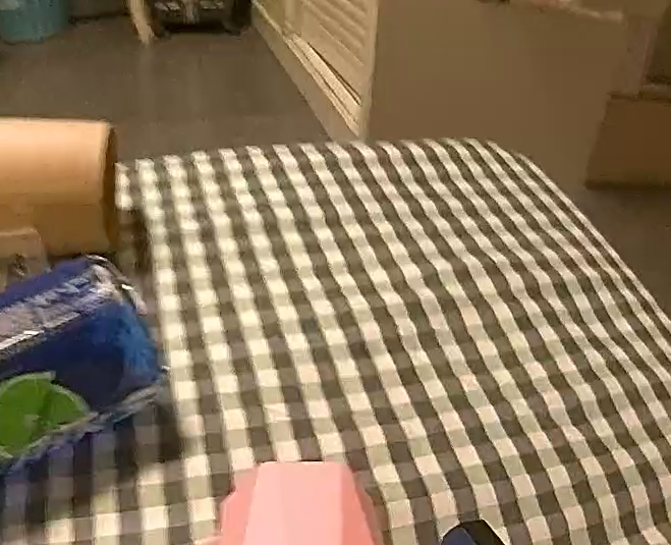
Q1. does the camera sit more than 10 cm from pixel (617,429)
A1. Yes.

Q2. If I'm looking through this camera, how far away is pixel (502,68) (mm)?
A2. Close to 1232 mm.

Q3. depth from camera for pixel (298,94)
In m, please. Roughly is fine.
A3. Estimated at 1.77 m.

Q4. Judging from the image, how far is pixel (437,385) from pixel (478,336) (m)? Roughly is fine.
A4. About 0.04 m, straight-line.

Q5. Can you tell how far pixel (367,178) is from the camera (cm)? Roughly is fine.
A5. Around 42 cm.

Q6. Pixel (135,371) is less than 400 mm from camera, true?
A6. Yes.

